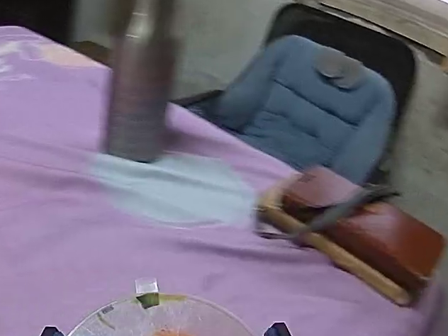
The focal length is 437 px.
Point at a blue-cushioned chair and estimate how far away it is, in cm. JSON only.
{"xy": [314, 105], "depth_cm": 106.6}
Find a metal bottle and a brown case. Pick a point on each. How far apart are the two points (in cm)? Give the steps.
Metal bottle: pixel (141, 69), depth ≈ 41.1 cm
Brown case: pixel (364, 225), depth ≈ 34.7 cm
Gap in the image plane ≈ 24.7 cm
Depth gap = 41.1 - 34.7 = 6.4 cm
Total distance = sqrt(gap in the image plane^2 + depth gap^2) = sqrt(24.7^2 + 6.4^2) = 25.5 cm
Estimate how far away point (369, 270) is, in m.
0.340
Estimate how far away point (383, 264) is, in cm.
33.0
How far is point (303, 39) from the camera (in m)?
1.056
